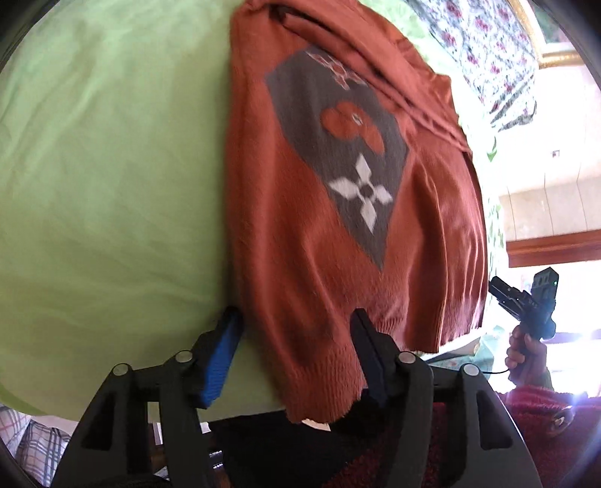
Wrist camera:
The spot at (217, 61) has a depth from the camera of 11.0 cm.
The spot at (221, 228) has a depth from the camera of 11.5 cm.
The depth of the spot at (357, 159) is 15.5 cm.
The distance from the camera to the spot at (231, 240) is 11.6 cm.
